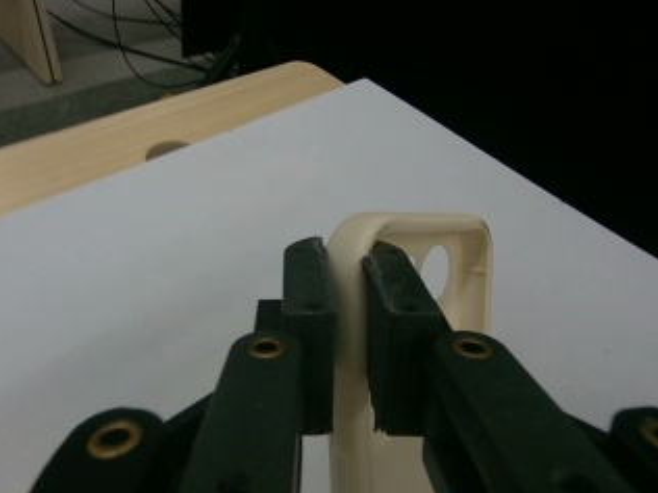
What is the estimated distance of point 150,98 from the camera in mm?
1498

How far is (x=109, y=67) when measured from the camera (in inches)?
61.82

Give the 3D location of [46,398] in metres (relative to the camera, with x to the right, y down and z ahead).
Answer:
(-0.144, 0.078, 0.220)

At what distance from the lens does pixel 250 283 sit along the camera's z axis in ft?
0.971

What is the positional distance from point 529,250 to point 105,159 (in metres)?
0.361

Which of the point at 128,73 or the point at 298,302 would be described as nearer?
the point at 298,302

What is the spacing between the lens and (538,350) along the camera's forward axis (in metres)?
0.310

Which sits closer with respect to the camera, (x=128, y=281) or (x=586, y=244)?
(x=128, y=281)

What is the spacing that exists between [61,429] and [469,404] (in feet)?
0.739

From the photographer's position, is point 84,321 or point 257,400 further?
point 84,321

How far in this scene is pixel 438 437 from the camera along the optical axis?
0.240 feet

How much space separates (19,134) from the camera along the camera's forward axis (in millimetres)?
1258

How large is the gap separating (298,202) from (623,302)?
26.1cm

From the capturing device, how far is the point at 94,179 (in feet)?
1.156

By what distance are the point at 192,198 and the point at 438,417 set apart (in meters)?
0.297

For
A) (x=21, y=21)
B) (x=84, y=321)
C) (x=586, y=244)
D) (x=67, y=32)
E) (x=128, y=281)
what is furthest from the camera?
(x=67, y=32)

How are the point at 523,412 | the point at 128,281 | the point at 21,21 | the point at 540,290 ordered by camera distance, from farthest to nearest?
the point at 21,21 → the point at 540,290 → the point at 128,281 → the point at 523,412

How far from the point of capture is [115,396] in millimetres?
229

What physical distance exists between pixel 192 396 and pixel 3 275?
0.458 feet

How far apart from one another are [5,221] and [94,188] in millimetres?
62

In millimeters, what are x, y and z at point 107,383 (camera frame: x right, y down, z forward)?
(-118, 73, 233)

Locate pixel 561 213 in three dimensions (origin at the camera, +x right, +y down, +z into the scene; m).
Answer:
(0.208, -0.030, 0.417)

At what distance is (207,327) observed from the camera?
26.8cm
